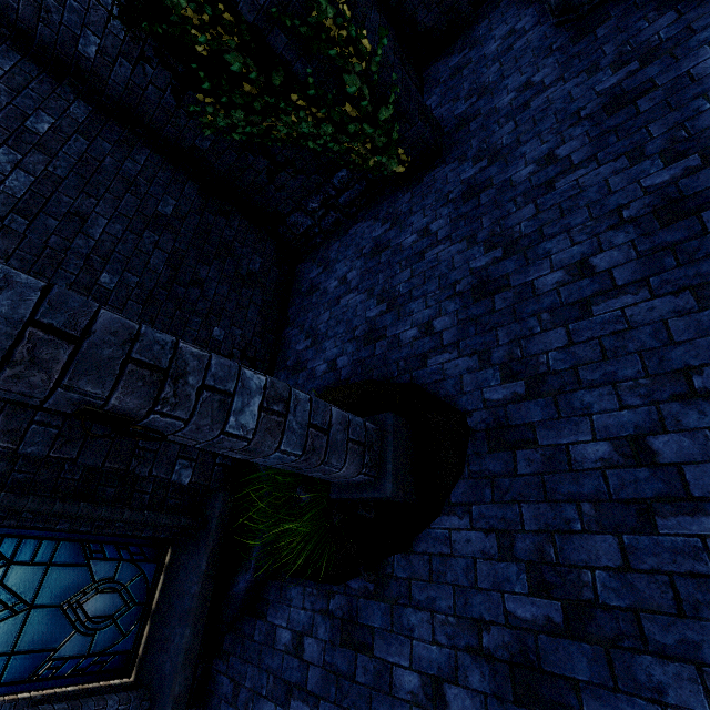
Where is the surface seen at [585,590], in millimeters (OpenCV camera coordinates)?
(1375, 1409, 2121)

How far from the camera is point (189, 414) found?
1.93 metres

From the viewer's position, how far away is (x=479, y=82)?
5.15m

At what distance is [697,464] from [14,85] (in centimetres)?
752

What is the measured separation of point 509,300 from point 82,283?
15.7 ft

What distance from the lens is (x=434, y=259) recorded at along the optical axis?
427cm

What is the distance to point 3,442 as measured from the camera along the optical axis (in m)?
3.31

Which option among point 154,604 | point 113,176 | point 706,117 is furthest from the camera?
point 113,176

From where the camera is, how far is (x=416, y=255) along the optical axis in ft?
14.9

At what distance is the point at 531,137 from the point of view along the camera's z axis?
3969 mm

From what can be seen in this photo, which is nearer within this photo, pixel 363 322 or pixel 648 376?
pixel 648 376

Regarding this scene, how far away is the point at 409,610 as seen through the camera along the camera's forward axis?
279 cm

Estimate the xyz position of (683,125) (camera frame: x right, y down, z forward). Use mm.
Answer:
(2633, -1834, 2842)

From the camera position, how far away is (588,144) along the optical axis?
3402 mm

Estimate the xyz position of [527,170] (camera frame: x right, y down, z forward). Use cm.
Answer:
(185, -198, 381)

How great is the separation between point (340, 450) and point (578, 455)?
1.65 metres

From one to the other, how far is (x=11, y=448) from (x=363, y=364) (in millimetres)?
3574

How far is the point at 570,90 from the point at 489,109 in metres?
1.10

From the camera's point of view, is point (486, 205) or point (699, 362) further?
point (486, 205)

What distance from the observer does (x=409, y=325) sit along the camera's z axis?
409cm

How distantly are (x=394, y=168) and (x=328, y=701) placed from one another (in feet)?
20.0

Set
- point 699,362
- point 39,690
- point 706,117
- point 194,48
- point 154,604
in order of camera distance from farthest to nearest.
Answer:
point 194,48 → point 154,604 → point 39,690 → point 706,117 → point 699,362

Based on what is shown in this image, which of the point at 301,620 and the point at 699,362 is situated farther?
the point at 301,620
